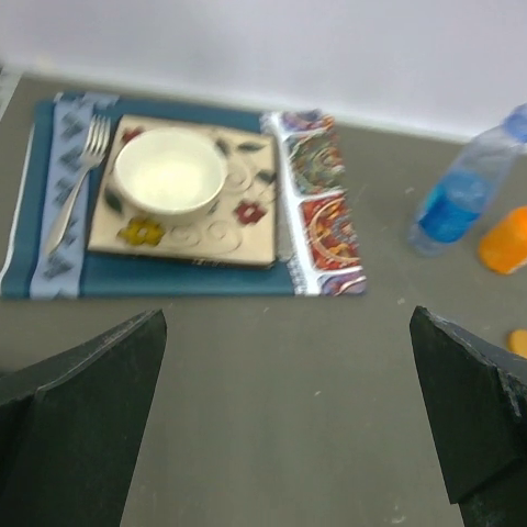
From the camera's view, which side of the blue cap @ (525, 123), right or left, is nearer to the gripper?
left

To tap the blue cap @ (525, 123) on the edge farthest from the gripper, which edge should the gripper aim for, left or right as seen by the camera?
right

